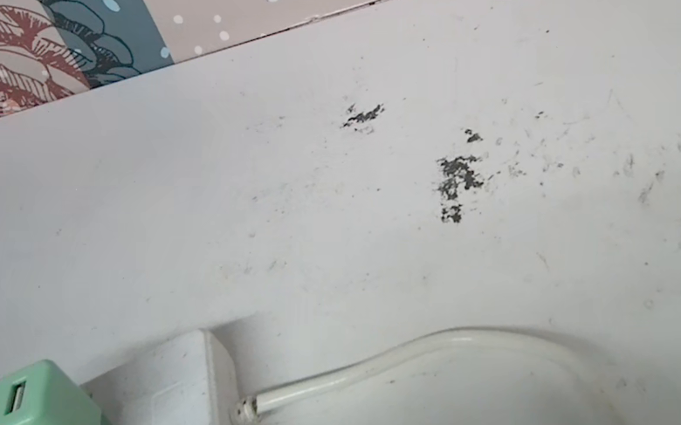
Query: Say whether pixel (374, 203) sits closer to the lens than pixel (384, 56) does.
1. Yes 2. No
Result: 1
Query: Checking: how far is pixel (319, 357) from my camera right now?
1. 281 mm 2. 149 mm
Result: 1
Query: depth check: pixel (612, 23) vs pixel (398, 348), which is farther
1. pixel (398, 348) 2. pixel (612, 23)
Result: 2
